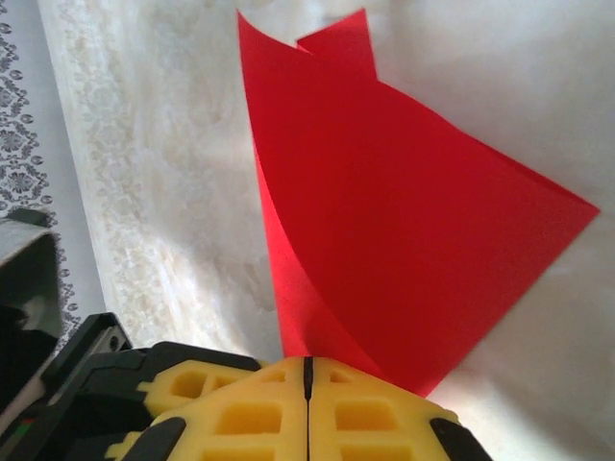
Q: is the paper at <404, 221> closer than 11 cm to the camera
A: Yep.
Q: What's the spatial distance between point <369, 131> and the paper at <404, 221>? No need to be exact.
A: Approx. 2 cm.
Q: For point <513, 221> and point <183, 352>, which is farther from the camera?
A: Point <183, 352>.
